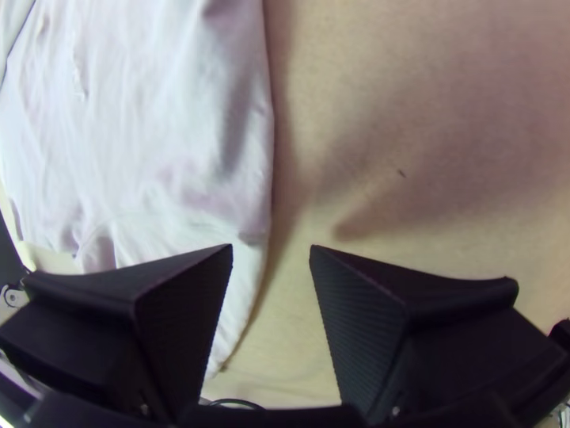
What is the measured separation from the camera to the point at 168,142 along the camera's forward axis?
12.6cm

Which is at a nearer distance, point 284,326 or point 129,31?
point 129,31

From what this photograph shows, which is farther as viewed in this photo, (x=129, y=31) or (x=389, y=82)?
(x=129, y=31)

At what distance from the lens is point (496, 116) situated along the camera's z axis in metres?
0.074

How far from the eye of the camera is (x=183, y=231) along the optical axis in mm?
151

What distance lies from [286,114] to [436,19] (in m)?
0.071

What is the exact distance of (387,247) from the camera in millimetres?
113

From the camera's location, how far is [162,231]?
158mm

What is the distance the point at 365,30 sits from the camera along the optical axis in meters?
0.078

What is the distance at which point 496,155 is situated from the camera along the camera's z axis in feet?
0.264

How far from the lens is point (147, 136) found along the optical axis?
130mm

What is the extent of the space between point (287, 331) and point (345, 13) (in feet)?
0.552

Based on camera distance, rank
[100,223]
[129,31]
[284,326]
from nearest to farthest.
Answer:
[129,31] → [284,326] → [100,223]

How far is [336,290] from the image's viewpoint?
0.083 meters

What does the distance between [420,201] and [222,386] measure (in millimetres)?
264

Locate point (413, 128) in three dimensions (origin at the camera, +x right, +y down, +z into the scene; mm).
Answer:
(48, -30, 89)

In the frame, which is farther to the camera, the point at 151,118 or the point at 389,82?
the point at 151,118

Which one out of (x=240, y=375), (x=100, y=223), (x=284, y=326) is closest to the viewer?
(x=284, y=326)

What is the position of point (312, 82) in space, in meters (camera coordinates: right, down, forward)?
(0.011, -0.049, 0.093)

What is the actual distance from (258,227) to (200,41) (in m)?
0.089

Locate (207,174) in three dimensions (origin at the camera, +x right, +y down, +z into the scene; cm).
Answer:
(-3.6, -1.8, 12.4)

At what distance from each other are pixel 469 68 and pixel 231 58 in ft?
0.309

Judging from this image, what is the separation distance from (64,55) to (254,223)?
0.644 ft
